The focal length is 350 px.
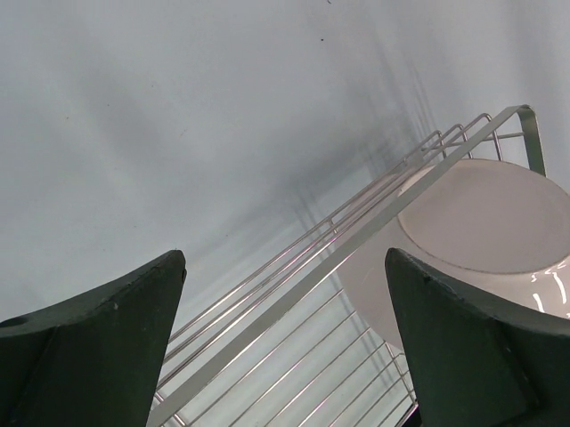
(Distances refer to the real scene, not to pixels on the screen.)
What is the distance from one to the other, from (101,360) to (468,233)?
22.7cm

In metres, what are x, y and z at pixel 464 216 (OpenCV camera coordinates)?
(0.125, 0.000, 0.244)

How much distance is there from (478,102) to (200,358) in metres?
0.449

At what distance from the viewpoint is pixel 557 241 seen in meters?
0.219

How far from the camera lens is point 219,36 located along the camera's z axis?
0.268 meters

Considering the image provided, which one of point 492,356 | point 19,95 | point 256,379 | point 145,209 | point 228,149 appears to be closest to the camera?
point 492,356

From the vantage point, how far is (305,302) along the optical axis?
0.344 meters

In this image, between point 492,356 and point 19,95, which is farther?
point 19,95

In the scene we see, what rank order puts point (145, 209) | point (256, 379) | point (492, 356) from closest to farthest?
point (492, 356) → point (145, 209) → point (256, 379)

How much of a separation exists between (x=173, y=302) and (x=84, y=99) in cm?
17.1

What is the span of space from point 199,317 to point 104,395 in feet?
0.688

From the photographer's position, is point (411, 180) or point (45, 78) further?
point (411, 180)

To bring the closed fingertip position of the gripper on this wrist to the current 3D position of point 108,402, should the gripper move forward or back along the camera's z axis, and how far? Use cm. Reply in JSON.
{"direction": "back", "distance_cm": 6.2}

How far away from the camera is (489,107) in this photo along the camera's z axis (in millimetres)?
464

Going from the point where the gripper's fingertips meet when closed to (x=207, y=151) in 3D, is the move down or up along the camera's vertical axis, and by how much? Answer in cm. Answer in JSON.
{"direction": "up", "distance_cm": 6.9}

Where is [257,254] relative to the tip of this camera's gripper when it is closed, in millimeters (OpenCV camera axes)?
(-25, 17, 162)

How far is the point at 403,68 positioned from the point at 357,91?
0.237 ft

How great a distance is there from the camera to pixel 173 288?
13.7 cm

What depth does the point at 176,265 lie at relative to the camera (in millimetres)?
141

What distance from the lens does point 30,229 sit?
22.3 centimetres

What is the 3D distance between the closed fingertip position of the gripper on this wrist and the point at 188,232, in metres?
0.148

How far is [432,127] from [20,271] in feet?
1.366

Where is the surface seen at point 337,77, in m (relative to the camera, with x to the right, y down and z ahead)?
(0.047, -0.131, 0.329)

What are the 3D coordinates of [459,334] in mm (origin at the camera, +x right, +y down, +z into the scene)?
(42, 29, 85)

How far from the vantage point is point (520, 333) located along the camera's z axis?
0.206 feet

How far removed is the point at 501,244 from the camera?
0.224 meters

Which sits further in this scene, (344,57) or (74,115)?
(344,57)
